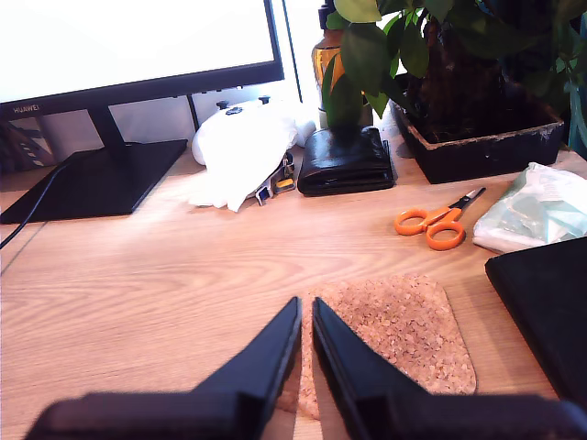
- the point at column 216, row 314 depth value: 31 centimeters
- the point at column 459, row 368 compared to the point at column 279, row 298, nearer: the point at column 459, row 368
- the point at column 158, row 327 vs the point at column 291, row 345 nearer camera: the point at column 291, row 345
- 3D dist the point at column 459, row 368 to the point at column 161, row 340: 20 centimeters
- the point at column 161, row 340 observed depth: 30 centimeters
